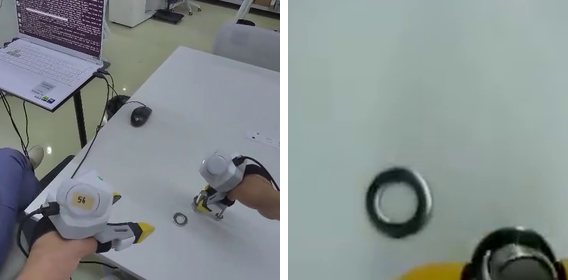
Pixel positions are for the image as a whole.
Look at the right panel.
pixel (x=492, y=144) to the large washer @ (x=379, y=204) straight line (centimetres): 6.8
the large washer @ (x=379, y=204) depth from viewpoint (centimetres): 15.8
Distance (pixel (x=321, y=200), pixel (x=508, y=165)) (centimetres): 10.6
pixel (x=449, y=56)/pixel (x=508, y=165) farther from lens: pixel (x=449, y=56)
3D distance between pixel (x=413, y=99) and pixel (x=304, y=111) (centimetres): 7.5
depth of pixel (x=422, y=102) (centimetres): 17.2
